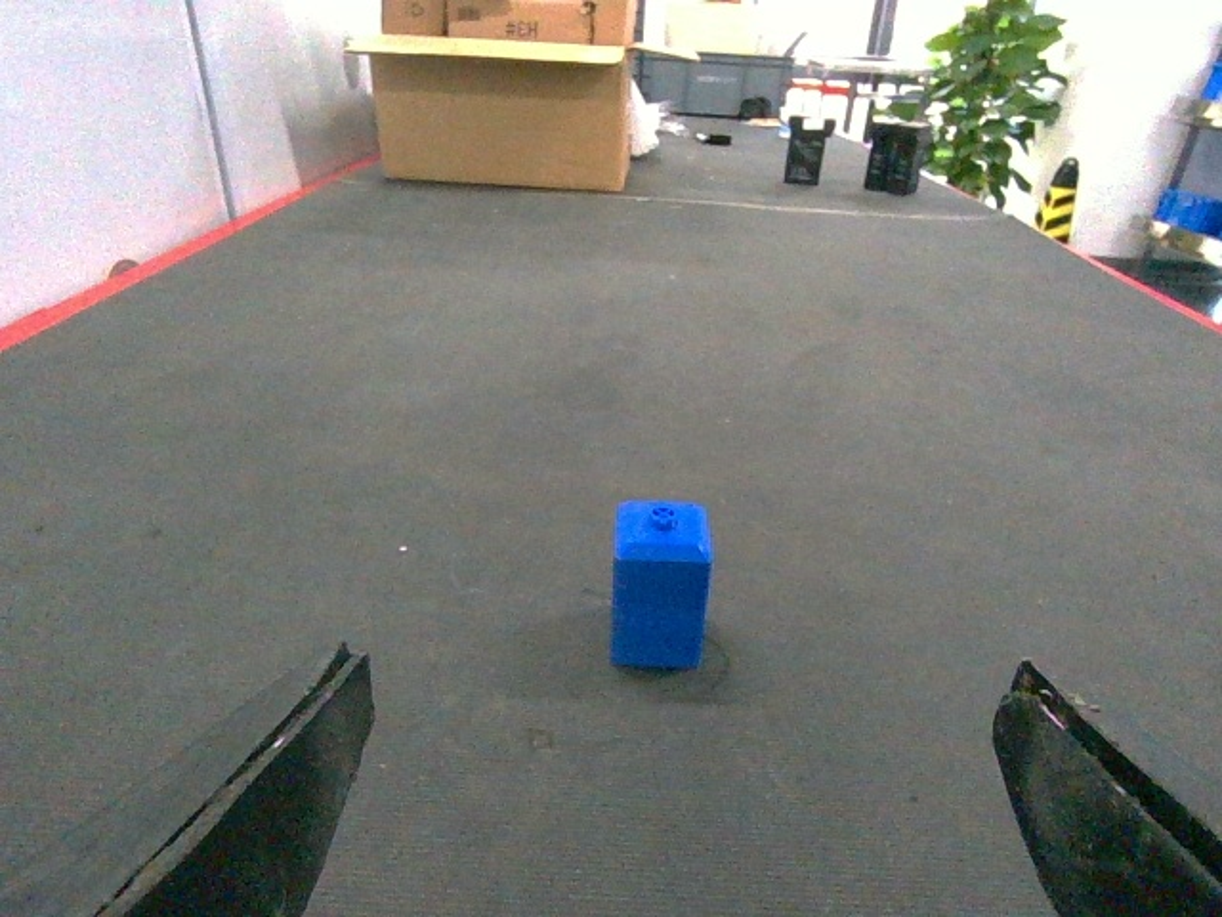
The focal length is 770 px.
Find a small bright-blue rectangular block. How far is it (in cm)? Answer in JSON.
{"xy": [659, 583], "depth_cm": 35.6}
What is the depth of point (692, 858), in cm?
29.9
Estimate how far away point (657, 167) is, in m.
1.735
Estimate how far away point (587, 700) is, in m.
0.365
